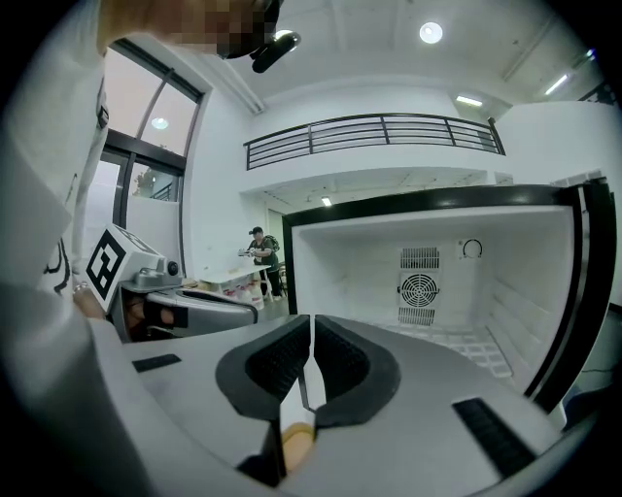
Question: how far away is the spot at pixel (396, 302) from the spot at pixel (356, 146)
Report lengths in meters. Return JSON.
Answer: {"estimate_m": 3.06}

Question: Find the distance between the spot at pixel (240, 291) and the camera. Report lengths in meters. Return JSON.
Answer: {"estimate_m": 2.26}

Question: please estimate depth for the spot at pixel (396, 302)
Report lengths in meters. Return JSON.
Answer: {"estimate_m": 0.33}

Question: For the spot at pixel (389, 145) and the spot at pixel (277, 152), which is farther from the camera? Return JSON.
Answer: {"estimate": "spot at pixel (277, 152)"}

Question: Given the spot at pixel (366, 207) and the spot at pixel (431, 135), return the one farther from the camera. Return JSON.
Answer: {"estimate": "spot at pixel (431, 135)"}

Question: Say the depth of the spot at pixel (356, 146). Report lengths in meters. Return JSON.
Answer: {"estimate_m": 2.48}

